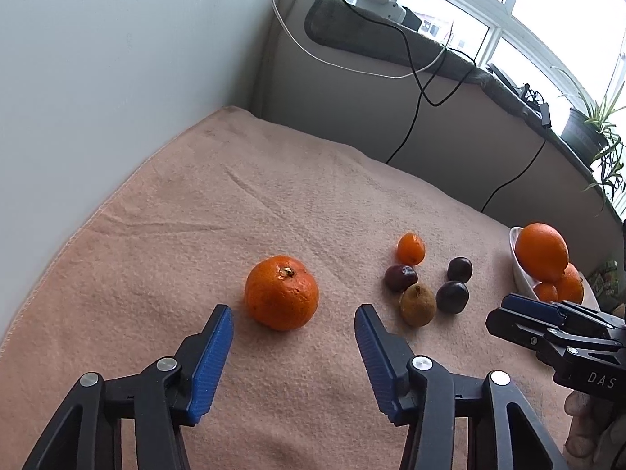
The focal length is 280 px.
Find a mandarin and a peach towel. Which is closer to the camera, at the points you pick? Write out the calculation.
Mandarin: pixel (281, 292), depth ≈ 13.3 cm
Peach towel: pixel (165, 232), depth ≈ 16.8 cm
Compare the depths: 13.3 < 16.8
Closer: mandarin
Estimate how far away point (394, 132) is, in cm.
42.9
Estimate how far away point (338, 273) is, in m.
0.192
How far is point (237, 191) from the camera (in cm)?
21.8
